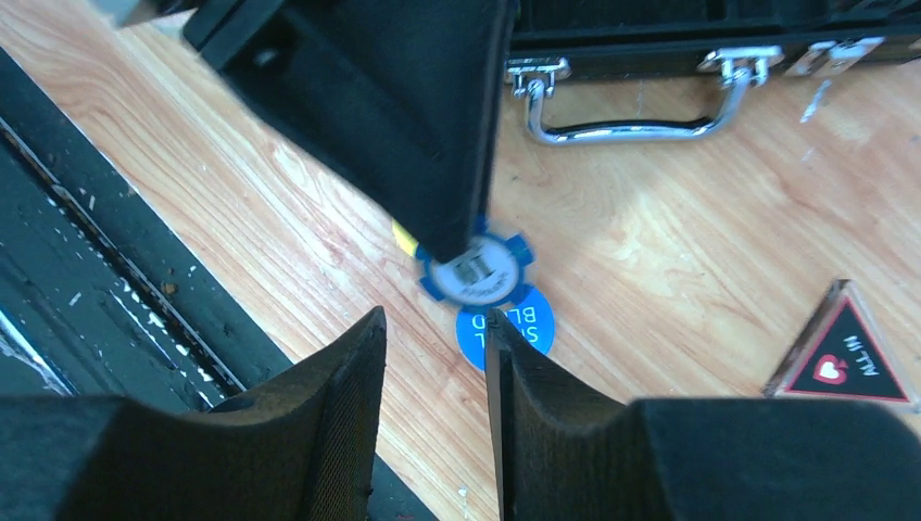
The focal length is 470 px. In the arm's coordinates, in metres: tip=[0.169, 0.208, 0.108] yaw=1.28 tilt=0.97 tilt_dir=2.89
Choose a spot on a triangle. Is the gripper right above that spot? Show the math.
Triangle: pixel (839, 364)
Where the gripper would land: (456, 314)
Gap right in the picture ~ 0.186 m
Gap up in the picture ~ -0.025 m
Picture right, in the arm's axes = (cos(yaw), sin(yaw)) = (cos(1.28), sin(1.28)) = (0.287, 0.958)
Picture up, in the arm's axes = (-sin(yaw), cos(yaw)) = (-0.958, 0.287)
Move = gap right * picture right + gap up * picture up = 0.186 * (0.287, 0.958) + (-0.025) * (-0.958, 0.287) = (0.077, 0.171) m
New position = tip + move = (0.169, 0.208) + (0.077, 0.171) = (0.246, 0.379) m
Length of the move = sqrt(0.077**2 + 0.171**2) = 0.188 m
Lined up (within 0.02 m)? 0.188 >= 0.02, so no
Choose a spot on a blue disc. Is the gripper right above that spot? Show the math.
Blue disc: pixel (529, 315)
Where the gripper would land: (456, 314)
Gap right in the picture ~ 0.038 m
Gap up in the picture ~ 0.000 m
Picture right, in the arm's axes = (cos(yaw), sin(yaw)) = (cos(1.28), sin(1.28)) = (0.287, 0.958)
Picture up, in the arm's axes = (-sin(yaw), cos(yaw)) = (-0.958, 0.287)
Move = gap right * picture right + gap up * picture up = 0.038 * (0.287, 0.958) + 0.000 * (-0.958, 0.287) = (0.011, 0.036) m
New position = tip + move = (0.169, 0.208) + (0.011, 0.036) = (0.180, 0.244) m
Length of the move = sqrt(0.011**2 + 0.036**2) = 0.038 m
Lined up (within 0.02 m)? 0.038 >= 0.02, so no
